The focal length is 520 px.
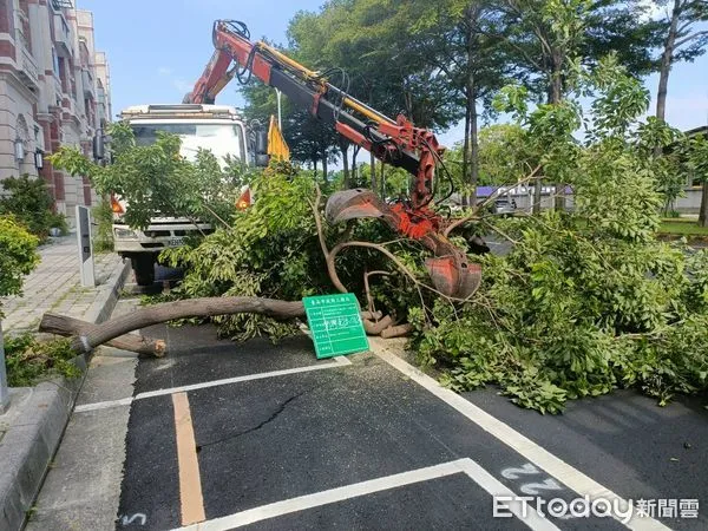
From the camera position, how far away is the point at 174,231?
792 cm

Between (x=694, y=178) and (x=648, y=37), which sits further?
(x=648, y=37)

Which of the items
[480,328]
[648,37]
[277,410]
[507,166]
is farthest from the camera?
[648,37]

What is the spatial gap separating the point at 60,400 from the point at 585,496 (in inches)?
134

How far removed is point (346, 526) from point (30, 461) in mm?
1733

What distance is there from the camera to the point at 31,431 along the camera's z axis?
299cm

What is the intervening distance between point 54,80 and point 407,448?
97.0ft

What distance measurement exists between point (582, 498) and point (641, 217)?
9.40 feet

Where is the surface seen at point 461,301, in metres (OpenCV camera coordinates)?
(1.00, 0.33, 4.83)

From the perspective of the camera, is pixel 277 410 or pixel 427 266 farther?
pixel 427 266

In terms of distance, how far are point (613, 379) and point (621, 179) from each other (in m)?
1.81

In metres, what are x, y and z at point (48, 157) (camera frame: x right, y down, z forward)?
(-3.84, -1.36, 6.54)

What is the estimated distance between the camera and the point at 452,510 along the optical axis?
2.61 meters

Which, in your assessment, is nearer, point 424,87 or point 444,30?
point 444,30

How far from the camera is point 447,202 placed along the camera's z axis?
255 inches

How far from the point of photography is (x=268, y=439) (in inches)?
133

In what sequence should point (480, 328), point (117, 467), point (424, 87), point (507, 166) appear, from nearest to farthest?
point (117, 467) < point (480, 328) < point (507, 166) < point (424, 87)

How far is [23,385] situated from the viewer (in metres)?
3.66

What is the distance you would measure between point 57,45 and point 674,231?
101ft

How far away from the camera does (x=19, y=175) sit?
1947 centimetres

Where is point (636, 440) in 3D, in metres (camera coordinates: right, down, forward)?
(1.80, 1.12, 3.31)

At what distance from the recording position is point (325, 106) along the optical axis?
7668 mm

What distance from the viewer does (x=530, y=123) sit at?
497cm
